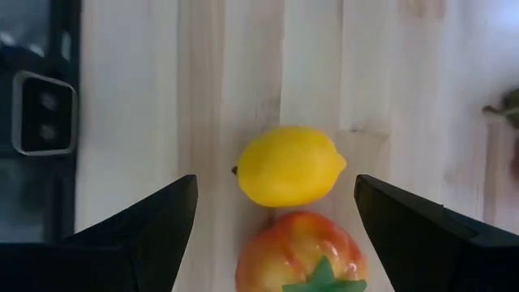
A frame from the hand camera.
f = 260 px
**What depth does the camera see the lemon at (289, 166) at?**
15.1 cm

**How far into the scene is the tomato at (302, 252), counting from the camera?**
14.3 cm

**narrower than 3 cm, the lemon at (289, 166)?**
no

